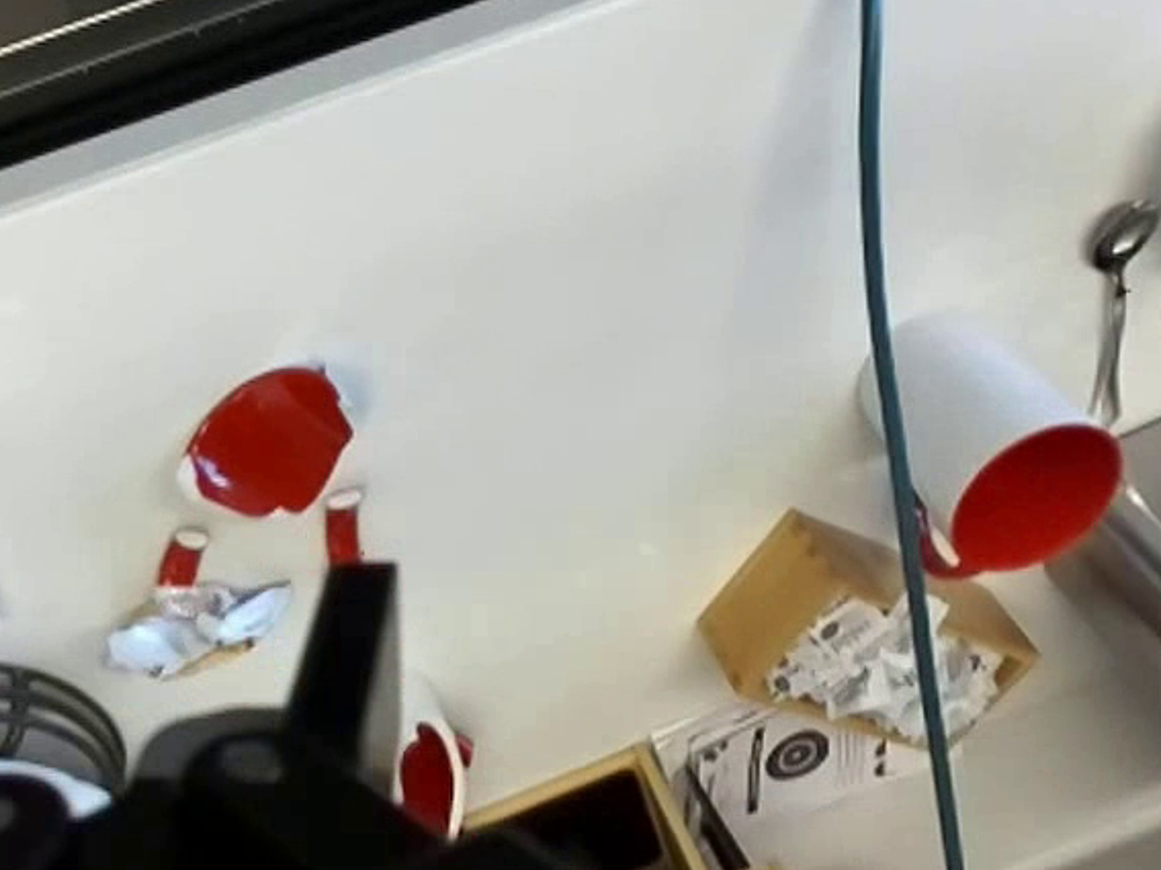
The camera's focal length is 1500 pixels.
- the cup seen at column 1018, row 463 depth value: 28 inches
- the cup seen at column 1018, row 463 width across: 3 inches
